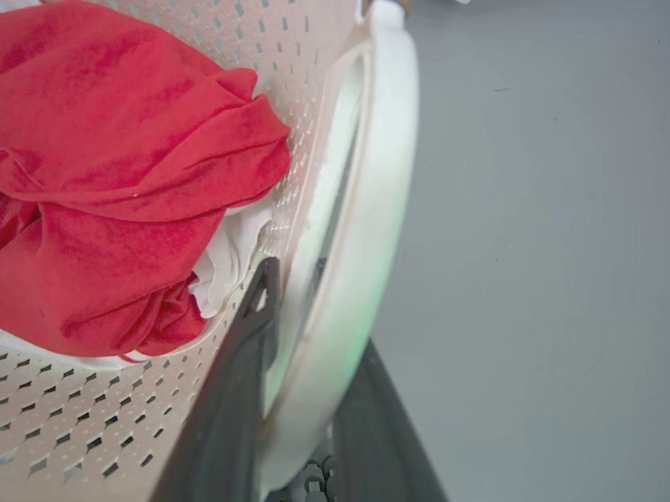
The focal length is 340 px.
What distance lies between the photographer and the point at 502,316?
0.375 meters

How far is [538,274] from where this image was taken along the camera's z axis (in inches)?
14.97

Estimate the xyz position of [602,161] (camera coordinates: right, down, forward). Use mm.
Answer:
(336, -113, 465)

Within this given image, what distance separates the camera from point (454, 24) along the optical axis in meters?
0.439

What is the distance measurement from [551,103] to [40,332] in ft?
1.876

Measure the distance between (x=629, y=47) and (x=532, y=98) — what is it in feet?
0.523

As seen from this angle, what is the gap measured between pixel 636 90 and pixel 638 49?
0.186 feet

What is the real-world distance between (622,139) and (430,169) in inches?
10.51

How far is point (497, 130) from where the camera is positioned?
44.5cm

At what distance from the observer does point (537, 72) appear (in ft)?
1.496

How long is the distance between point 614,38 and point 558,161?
0.189 metres

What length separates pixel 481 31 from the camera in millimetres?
445

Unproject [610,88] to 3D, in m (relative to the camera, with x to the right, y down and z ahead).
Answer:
(0.354, -0.210, 0.470)

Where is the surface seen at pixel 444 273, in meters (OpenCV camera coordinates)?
(0.112, 0.023, 0.370)

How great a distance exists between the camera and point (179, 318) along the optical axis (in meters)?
0.197

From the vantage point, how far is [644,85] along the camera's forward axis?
47.7cm

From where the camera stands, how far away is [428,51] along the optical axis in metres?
0.434

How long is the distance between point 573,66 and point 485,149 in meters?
0.168
